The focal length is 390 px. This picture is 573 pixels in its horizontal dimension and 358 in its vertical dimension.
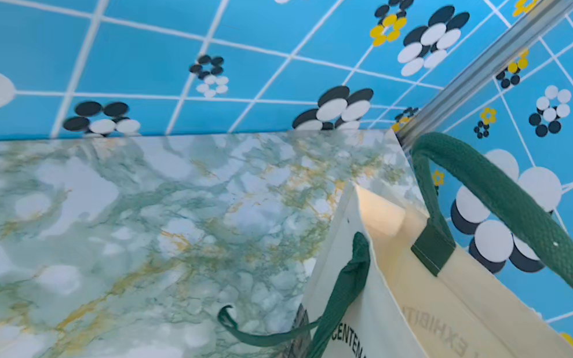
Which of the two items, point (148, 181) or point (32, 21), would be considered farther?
point (148, 181)

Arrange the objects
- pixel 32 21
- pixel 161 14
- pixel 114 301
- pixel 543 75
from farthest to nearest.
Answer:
pixel 543 75 → pixel 114 301 → pixel 161 14 → pixel 32 21

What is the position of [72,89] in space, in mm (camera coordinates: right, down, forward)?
(-204, -82, 424)

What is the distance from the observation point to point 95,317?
41.0 cm

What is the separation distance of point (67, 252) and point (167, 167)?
0.143 meters

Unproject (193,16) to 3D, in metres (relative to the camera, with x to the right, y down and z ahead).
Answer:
(-0.085, -0.146, 0.395)

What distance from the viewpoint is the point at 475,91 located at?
2.372 feet

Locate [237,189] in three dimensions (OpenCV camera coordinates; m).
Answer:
(-0.061, 0.012, 0.558)

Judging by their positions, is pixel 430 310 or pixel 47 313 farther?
pixel 47 313

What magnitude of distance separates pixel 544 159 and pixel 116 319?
2.229ft

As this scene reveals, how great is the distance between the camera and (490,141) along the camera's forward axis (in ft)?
2.329

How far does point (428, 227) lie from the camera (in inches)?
12.67

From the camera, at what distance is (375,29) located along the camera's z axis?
19.90 inches

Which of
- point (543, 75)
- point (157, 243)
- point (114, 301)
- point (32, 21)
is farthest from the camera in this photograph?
point (543, 75)

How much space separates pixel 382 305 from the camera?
244 millimetres

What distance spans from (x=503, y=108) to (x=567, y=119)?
0.114 meters

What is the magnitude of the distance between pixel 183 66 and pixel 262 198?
201 mm

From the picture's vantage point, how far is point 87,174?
0.471 meters

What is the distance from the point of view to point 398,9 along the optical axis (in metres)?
0.487

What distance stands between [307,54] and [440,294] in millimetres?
326

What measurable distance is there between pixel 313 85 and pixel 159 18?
0.241m

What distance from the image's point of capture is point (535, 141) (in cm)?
64.1

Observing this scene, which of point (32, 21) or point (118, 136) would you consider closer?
point (32, 21)
